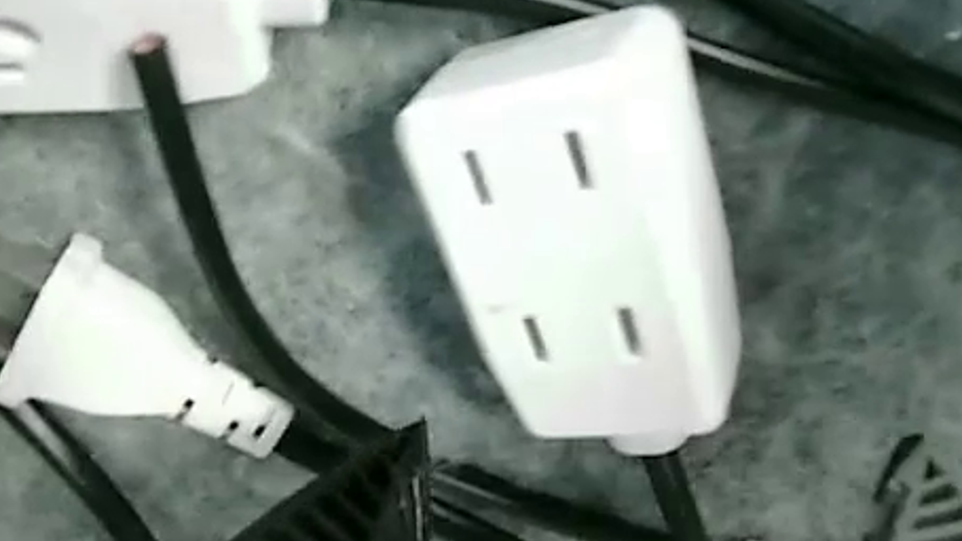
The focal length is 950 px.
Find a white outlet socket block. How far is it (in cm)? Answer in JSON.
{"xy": [569, 225], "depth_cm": 10.8}
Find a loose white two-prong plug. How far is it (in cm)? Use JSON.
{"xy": [106, 343], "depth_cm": 13.2}
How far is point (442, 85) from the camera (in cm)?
11.0
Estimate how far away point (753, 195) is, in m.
0.128
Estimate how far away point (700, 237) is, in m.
0.111
